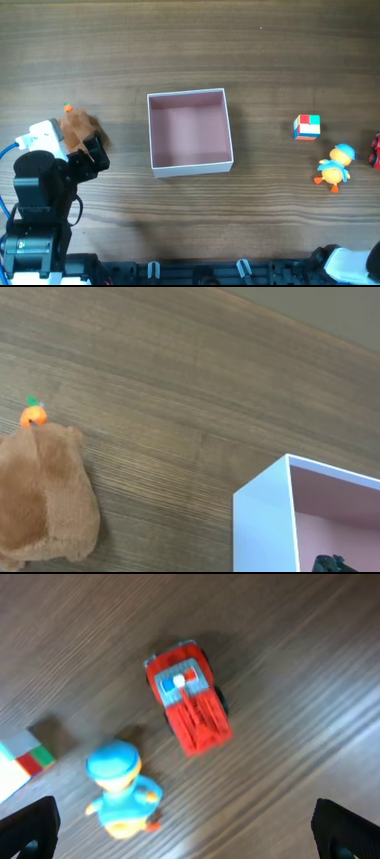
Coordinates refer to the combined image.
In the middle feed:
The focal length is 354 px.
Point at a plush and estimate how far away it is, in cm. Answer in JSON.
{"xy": [38, 496], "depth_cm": 21.9}
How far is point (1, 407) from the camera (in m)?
0.341
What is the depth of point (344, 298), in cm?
51.6
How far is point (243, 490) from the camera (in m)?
0.344
